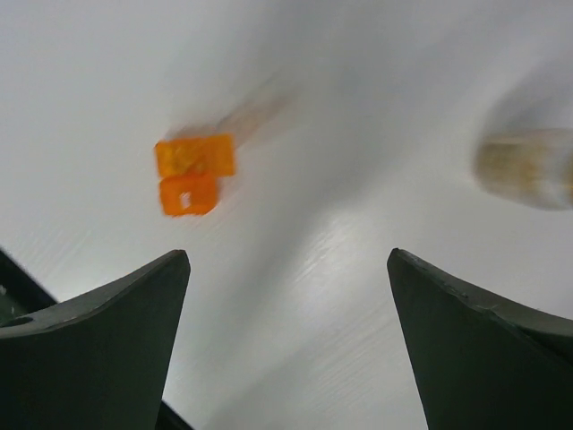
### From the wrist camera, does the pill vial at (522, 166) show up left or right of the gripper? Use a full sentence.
The lateral correction needed for the pill vial at (522, 166) is to the right.

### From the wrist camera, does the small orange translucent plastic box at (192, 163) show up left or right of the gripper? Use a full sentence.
The lateral correction needed for the small orange translucent plastic box at (192, 163) is to the left.

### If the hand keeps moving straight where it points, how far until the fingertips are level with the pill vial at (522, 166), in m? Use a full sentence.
The approach depth from the fingertips to the pill vial at (522, 166) is about 0.078 m.

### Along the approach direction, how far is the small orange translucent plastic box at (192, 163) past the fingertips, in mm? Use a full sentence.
Only counting the approach direction, the small orange translucent plastic box at (192, 163) is forward of the fingertip plane by 118 mm.

